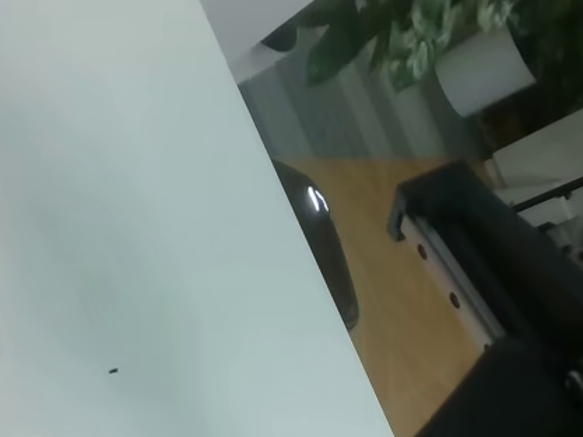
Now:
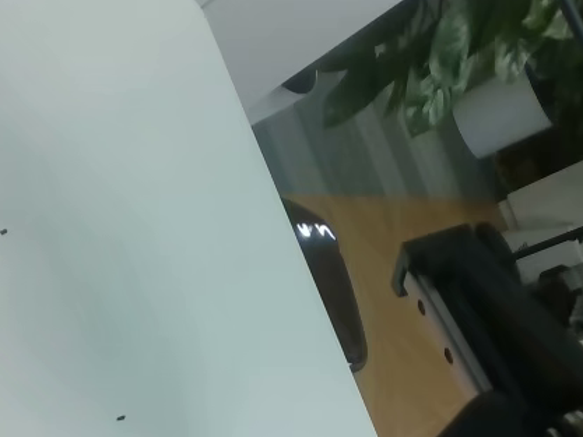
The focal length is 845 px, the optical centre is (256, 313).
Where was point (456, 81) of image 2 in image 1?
[439, 33]
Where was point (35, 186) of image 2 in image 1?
[15, 136]
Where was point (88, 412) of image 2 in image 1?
[80, 365]
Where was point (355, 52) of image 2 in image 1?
[336, 6]
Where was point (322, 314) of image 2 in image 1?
[313, 266]
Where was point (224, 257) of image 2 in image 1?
[212, 209]
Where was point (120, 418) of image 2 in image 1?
[111, 371]
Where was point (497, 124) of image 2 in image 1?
[480, 81]
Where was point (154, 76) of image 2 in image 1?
[133, 23]
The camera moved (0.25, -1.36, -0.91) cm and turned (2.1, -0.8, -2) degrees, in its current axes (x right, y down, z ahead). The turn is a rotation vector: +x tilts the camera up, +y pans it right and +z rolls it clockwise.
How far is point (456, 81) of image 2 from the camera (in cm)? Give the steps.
Same point in image 1: (439, 33)
Lens distortion: small
Corrected for the turn = (439, 33) rotated by (-2.1, 0.8, 2) degrees = (458, 73)
Parallax in y = 73 - 81 = -8 px, too small to triangulate
Depth ~ 189.5 cm
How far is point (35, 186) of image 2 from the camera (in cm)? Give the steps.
Same point in image 1: (15, 136)
Lens distortion: small
Corrected for the turn = (15, 136) rotated by (-2.1, 0.8, 2) degrees = (35, 161)
Parallax in y = 161 - 186 = -25 px
Pixels from centre = 161 - 313 = -152 px
Depth = (focal length * move down - pixels from centre * move ahead) / parallax = (845 * (-1.36) - (-152) * (-0.91)) / (-25) = (-1149.2 - 138.32) / (-25) = -1287.52 / (-25) = 51.5 cm
